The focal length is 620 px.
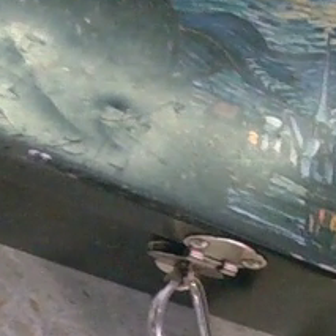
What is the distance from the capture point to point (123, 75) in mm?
149

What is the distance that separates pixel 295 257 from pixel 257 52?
5.6cm

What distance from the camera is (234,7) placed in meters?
0.173

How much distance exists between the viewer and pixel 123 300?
0.733 ft

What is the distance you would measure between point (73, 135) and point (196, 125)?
0.033 meters

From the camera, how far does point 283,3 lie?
0.181 metres

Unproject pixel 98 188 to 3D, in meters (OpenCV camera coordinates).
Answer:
(-0.016, 0.005, 0.140)

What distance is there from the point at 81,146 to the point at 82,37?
27 mm

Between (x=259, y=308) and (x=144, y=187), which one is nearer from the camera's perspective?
(x=144, y=187)

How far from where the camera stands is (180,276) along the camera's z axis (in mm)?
178

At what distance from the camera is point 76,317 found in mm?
213

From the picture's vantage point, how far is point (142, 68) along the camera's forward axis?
0.152m

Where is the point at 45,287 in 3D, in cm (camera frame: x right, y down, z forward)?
(-4.3, 4.2, 21.1)

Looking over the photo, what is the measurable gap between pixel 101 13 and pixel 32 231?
70mm

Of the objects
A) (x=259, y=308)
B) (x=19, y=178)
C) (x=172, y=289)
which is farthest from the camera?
(x=259, y=308)

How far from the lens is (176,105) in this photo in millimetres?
154

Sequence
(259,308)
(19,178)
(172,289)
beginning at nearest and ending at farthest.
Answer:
(19,178) → (172,289) → (259,308)

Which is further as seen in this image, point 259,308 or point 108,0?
point 259,308

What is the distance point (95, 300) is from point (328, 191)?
0.308 feet

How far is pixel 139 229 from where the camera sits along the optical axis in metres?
0.164

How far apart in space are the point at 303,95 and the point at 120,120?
57 millimetres

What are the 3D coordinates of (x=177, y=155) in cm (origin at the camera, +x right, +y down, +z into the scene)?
(0.2, -0.3, 15.0)
